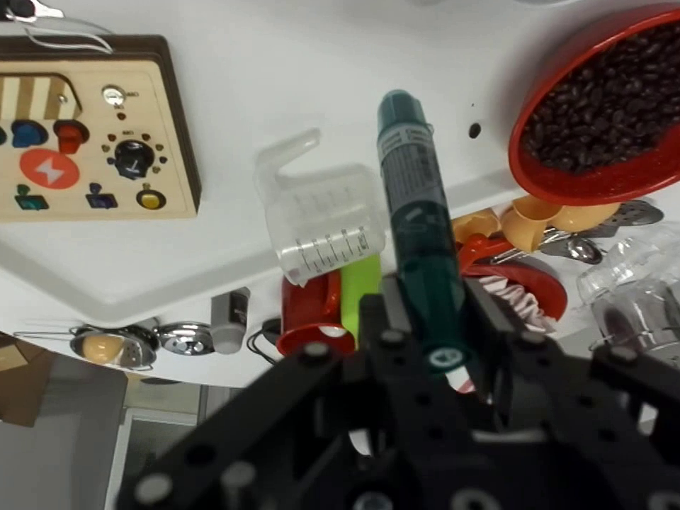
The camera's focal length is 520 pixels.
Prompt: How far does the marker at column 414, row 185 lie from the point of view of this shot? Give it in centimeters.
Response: 17.7

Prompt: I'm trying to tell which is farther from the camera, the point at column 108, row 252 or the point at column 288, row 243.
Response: point at column 108, row 252

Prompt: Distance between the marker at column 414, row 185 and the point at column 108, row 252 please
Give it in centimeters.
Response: 42.7

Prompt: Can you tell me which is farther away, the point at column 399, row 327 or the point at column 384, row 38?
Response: point at column 384, row 38

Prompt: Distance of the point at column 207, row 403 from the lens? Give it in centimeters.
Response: 132.3

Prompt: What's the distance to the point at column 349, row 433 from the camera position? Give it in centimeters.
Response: 12.2

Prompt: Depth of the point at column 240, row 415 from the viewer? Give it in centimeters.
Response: 9.8

